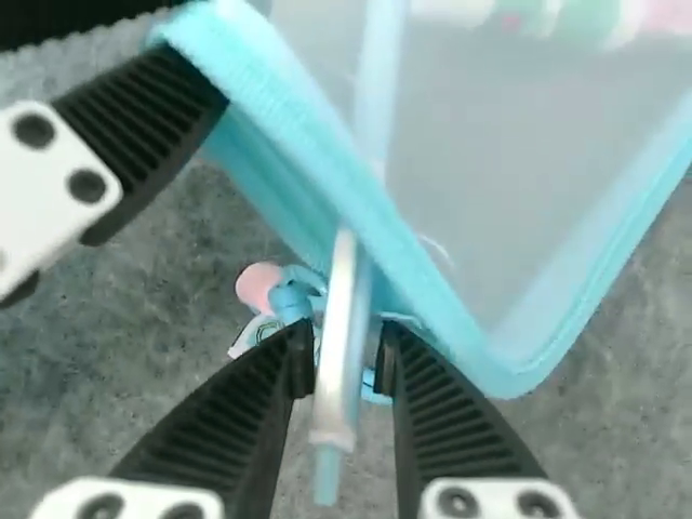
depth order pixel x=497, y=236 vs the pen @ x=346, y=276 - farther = pixel x=497, y=236
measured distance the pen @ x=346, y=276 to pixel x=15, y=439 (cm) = 16.7
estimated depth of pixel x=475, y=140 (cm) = 20.4
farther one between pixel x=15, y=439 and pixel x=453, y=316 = pixel x=15, y=439
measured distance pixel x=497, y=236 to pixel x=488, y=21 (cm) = 8.7
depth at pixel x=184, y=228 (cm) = 19.5
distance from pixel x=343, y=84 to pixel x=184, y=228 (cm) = 8.6
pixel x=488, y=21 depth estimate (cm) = 19.7
